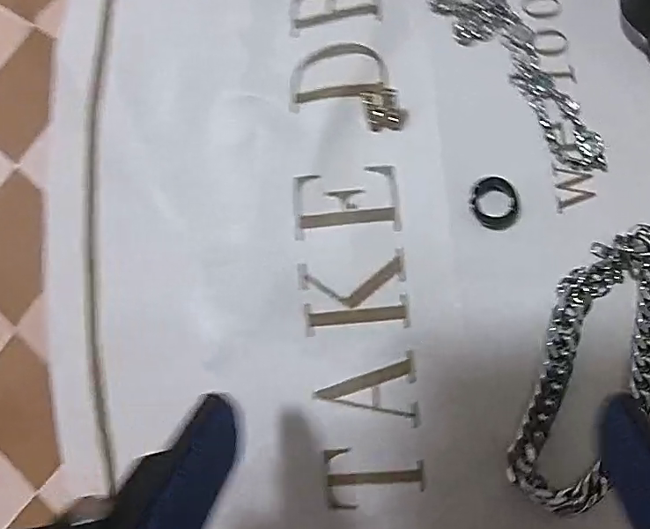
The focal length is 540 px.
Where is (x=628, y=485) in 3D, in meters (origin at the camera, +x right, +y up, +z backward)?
(0.058, -0.045, -0.088)

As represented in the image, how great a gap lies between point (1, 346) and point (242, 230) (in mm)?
108

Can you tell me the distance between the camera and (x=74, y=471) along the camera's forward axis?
16.4 cm

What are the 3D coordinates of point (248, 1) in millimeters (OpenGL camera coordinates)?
(-27, 85, -161)

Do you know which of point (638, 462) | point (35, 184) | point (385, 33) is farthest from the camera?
point (35, 184)

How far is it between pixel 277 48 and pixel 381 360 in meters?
0.097

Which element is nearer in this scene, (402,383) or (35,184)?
(402,383)

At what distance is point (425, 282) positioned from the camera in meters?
0.141

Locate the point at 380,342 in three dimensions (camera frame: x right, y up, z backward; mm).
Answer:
(14, -21, -143)

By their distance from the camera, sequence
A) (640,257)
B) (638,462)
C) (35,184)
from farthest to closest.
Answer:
(35,184)
(640,257)
(638,462)

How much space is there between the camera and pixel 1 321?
175 millimetres

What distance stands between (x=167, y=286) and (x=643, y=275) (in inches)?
5.36

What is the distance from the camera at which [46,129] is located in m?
0.176

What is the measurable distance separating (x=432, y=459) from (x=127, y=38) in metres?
0.168

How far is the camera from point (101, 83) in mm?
171

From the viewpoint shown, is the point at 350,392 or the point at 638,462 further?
the point at 350,392

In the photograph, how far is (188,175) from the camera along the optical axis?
16.0 cm

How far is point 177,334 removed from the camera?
0.514 feet

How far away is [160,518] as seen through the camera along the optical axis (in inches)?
3.13

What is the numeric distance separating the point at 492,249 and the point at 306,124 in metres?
0.063

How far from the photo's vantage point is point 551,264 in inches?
5.26

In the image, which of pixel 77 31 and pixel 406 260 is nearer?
pixel 406 260

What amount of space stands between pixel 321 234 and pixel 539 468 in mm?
88
